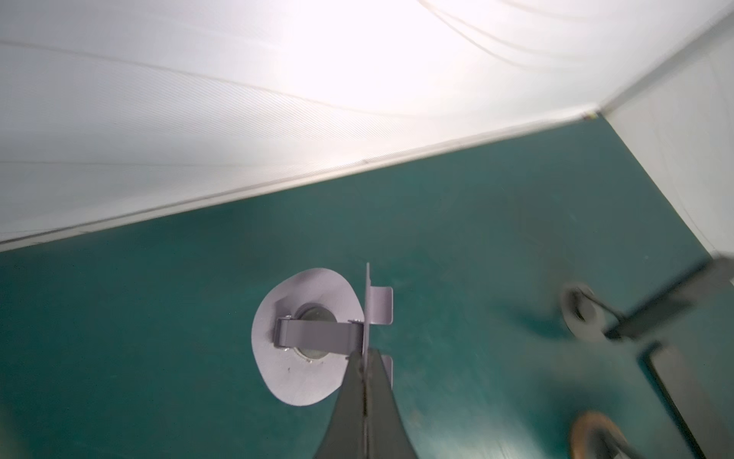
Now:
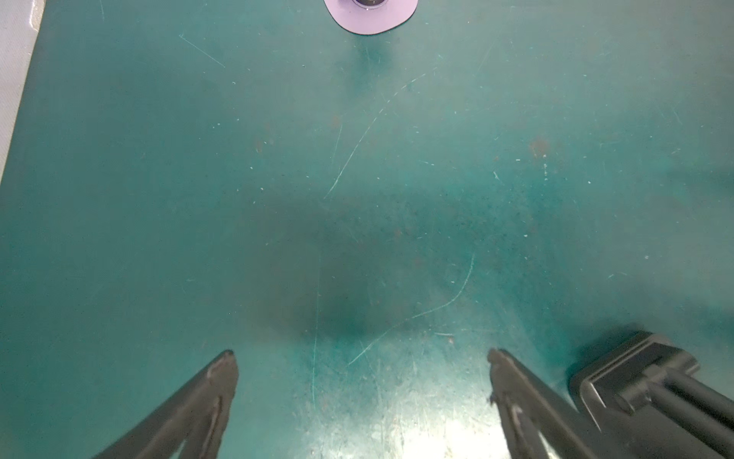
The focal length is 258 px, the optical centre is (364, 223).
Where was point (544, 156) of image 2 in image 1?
[418, 425]
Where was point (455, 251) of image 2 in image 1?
out of view
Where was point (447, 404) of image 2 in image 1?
out of view
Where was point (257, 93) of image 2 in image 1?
out of view
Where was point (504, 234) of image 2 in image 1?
out of view
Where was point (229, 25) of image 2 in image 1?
[137, 404]
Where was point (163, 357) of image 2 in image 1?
out of view
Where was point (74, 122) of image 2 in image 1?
out of view
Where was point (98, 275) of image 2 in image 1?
out of view
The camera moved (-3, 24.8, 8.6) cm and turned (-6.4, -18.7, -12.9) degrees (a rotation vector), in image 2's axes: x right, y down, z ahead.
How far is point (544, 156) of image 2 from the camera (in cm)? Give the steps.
Match in image 1: (418, 425)
Lens distortion: small, but non-square pixels can throw off triangulation
Depth: about 19.9 cm
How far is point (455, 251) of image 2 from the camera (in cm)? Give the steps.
Match in image 1: out of view, so can't triangulate
Depth: about 18.2 cm
